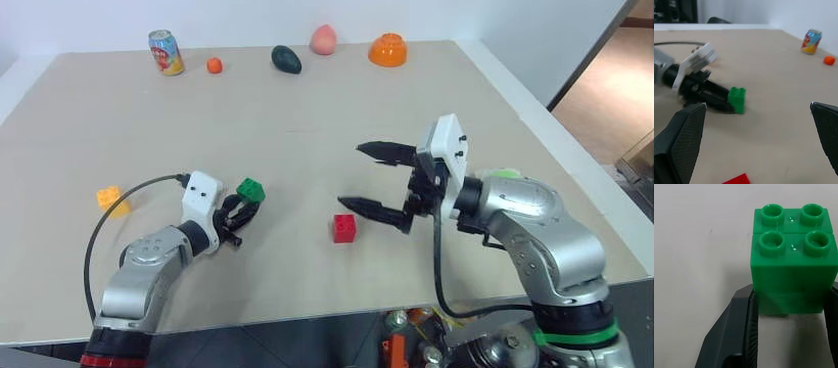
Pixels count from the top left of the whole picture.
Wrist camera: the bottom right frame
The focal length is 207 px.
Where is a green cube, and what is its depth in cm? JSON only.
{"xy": [792, 262], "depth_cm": 7.7}
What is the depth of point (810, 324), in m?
0.098
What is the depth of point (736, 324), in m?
0.066
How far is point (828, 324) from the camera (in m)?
0.091
